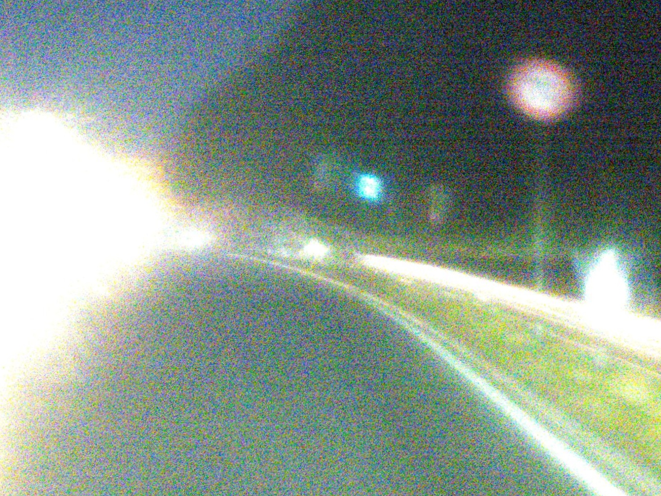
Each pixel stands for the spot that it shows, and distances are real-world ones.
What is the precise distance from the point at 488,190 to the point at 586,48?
1.82 metres

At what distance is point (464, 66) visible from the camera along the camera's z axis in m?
19.2

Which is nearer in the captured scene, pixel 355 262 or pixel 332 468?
pixel 332 468

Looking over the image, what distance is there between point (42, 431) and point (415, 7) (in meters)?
7.58

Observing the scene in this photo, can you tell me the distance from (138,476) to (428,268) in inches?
347

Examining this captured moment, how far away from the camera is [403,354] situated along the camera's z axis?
63.5 ft

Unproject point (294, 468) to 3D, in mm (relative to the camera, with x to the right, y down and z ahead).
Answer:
(-228, 1373, 11184)

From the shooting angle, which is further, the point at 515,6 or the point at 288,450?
the point at 515,6

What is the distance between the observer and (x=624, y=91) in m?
18.9

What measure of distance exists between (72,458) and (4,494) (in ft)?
4.63

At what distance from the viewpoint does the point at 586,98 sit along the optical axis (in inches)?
751

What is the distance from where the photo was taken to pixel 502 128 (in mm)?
19181

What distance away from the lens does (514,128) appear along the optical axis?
19168 mm

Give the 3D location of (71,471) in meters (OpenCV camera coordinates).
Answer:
(-1.60, 1.37, 11.00)

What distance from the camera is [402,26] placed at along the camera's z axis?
19.2m

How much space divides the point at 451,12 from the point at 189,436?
7895 mm

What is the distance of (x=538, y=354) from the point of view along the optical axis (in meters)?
18.9

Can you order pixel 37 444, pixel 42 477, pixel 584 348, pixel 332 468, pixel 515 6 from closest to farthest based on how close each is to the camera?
pixel 42 477 → pixel 332 468 → pixel 37 444 → pixel 584 348 → pixel 515 6

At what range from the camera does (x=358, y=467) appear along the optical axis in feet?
37.6

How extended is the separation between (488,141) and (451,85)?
2.40 ft

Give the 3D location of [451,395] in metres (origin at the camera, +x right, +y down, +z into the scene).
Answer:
(1.31, 1.58, 19.22)

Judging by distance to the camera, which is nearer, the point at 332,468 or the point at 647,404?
the point at 332,468

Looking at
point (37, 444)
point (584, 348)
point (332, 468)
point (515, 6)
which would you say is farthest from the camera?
point (515, 6)
